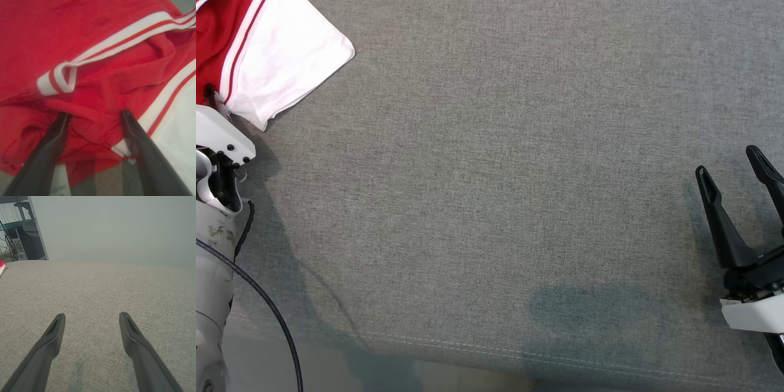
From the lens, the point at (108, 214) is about 22.9 inches away.
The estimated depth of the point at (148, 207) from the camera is 20.1 inches.
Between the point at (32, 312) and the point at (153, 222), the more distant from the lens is the point at (153, 222).
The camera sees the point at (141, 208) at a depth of 20.5 inches.
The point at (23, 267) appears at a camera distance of 15.9 inches.
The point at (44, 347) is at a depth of 2.8 inches.
